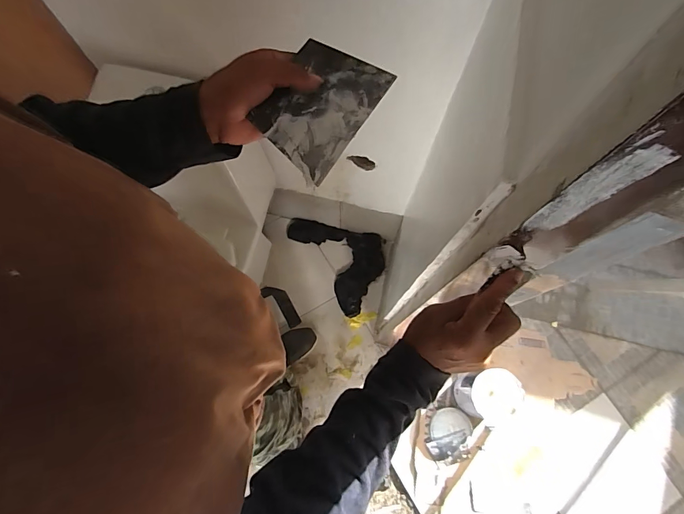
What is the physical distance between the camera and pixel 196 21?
0.79 m

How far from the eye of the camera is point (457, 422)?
1.42 m

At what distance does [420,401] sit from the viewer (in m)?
0.39

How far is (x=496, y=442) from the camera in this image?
1438 millimetres

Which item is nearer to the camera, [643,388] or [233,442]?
[233,442]

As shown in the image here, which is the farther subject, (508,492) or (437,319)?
(508,492)

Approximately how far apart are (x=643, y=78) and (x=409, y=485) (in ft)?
4.88

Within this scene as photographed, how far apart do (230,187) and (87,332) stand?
96.7 cm

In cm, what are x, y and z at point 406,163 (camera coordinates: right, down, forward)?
(16.7, -24.1, 97.8)

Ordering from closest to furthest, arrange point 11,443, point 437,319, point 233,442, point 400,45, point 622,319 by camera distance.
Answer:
point 11,443 → point 233,442 → point 437,319 → point 400,45 → point 622,319

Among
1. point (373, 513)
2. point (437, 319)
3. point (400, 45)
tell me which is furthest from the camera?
point (373, 513)

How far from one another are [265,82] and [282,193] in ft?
3.52

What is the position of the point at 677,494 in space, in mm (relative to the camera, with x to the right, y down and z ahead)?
(1247, 881, 1413)

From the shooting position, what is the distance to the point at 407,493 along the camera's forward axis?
135.8 cm

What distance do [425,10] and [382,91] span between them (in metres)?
0.31

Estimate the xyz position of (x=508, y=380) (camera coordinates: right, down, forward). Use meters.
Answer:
(0.560, 0.414, 1.280)

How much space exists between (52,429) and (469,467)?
61.71 inches

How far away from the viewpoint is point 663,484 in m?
1.41

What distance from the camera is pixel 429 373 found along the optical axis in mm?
398

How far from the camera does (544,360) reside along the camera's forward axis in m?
1.51

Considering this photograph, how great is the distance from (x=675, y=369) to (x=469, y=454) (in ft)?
3.04

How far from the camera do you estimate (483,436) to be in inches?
56.15
